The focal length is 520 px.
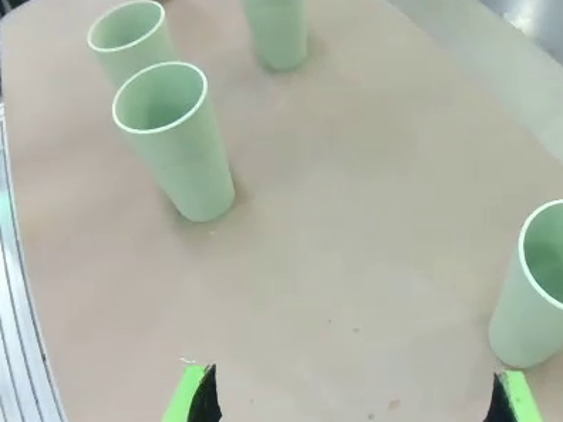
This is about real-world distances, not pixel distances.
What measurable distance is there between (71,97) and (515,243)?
634 millimetres

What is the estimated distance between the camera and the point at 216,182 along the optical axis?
507 millimetres

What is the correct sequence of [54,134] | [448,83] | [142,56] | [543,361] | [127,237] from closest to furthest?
[543,361], [142,56], [127,237], [448,83], [54,134]

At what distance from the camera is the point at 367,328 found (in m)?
0.458

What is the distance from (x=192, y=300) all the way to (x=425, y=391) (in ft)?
0.797

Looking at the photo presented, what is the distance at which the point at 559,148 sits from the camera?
5.192 ft

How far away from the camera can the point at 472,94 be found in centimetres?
59.5

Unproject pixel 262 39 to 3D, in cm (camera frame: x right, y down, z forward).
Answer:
(-2.6, -21.9, 62.1)

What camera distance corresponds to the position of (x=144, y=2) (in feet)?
1.720

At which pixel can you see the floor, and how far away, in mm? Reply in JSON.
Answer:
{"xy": [531, 6], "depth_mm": 2029}

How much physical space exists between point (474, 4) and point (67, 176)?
2.054m

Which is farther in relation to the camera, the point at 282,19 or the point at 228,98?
the point at 228,98

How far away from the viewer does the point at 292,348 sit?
0.458m

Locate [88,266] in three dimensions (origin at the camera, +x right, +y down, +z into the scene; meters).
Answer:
(-0.218, 0.061, 0.542)

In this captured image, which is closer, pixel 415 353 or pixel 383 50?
pixel 415 353

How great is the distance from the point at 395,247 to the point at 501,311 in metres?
0.145

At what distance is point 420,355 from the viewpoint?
1.429 feet

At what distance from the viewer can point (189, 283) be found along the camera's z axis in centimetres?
51.2
